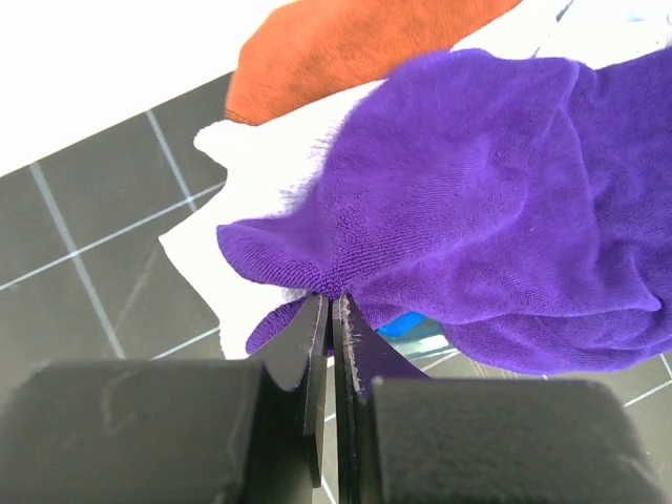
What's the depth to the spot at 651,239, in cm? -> About 20.3 cm.
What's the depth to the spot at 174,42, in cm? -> About 32.0 cm.
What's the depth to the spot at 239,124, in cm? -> About 24.8 cm.
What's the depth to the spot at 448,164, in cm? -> About 17.6 cm.
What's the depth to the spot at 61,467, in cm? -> About 2.9 cm.
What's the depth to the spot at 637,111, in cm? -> About 24.2 cm.
